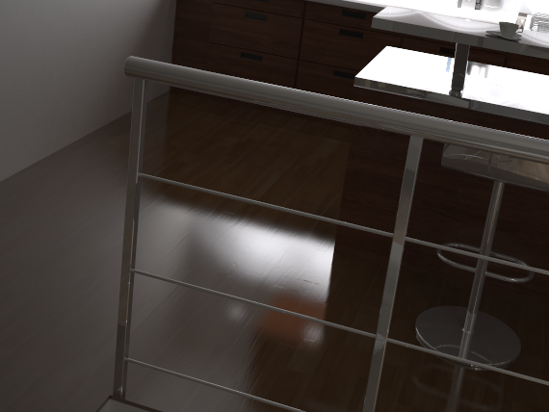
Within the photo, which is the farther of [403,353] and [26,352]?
[403,353]

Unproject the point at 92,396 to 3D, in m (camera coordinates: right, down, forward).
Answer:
(-0.54, 0.56, 2.62)

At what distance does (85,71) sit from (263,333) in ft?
6.74

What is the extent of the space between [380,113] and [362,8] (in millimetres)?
3010

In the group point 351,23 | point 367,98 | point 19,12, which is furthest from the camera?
point 351,23

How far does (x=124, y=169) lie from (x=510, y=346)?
2.08m

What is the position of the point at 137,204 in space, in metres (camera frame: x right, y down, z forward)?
(-0.39, -0.01, 2.40)

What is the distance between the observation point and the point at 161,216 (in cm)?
381

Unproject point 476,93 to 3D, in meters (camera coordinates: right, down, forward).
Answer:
(0.80, -0.45, 3.32)

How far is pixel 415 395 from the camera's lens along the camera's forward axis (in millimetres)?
2811

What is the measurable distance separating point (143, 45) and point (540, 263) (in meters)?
2.74

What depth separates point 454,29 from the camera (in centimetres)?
304

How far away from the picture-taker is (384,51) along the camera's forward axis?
12.6ft

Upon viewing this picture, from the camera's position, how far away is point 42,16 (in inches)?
154

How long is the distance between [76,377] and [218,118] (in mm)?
2683

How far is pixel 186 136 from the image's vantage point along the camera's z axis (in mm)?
4797

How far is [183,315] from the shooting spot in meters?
3.09

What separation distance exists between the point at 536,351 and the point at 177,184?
1572mm

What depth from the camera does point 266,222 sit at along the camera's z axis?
12.7 feet

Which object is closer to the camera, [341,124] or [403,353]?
[403,353]

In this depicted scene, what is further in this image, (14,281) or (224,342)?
(14,281)

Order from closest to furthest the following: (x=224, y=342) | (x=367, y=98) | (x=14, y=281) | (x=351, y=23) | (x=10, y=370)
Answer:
(x=10, y=370) → (x=224, y=342) → (x=14, y=281) → (x=367, y=98) → (x=351, y=23)

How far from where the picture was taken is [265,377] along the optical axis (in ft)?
9.20
